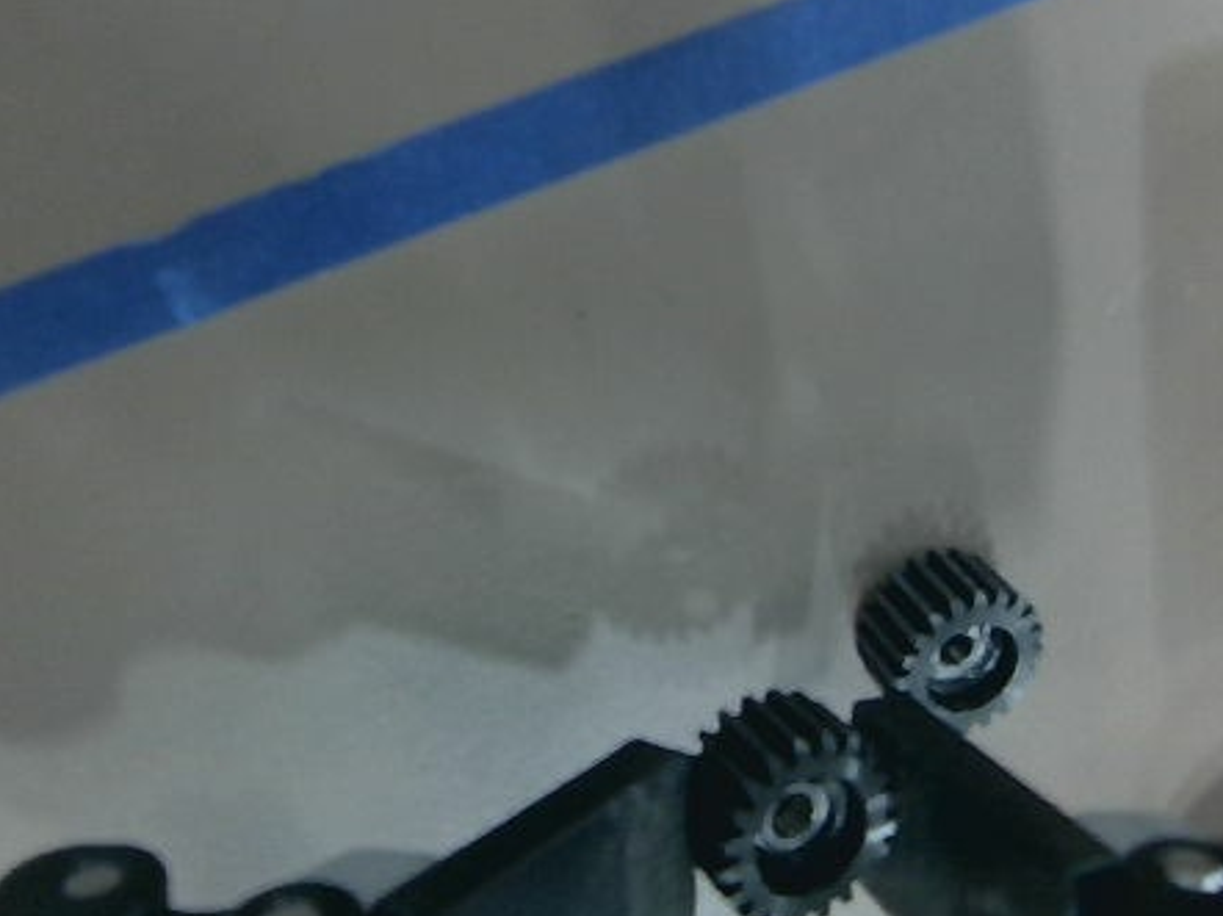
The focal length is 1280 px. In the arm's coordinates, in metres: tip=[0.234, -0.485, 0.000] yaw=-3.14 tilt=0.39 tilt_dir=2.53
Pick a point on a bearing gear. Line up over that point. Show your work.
Bearing gear: pixel (795, 814)
Spot straight below the gripper: (746, 718)
Offset right in the picture ≈ -0.007 m, after correcting for the viewing angle (in raw pixels, the point is right of the landing spot)
Offset up in the picture ≈ 0.012 m, after correcting for the viewing angle (in raw pixels, the point is below the landing spot)
Picture right, in the arm's axes = (cos(yaw), sin(yaw)) = (cos(-3.14), sin(-3.14)) = (-1.000, -0.002)
Picture up, in the arm's axes = (-sin(yaw), cos(yaw)) = (0.002, -1.000)
Move = offset right × picture right + offset up × picture up = -0.007 × (-1.000, -0.002) + 0.012 × (0.002, -1.000) = (0.007, -0.012) m
New position = tip + move = (0.234, -0.485) + (0.007, -0.012) = (0.241, -0.497) m
Length of the move = √(0.007² + (-0.012)²) = 0.014 m
Lined up before the move (within 0.02 m)? 0.014 < 0.02, so yes
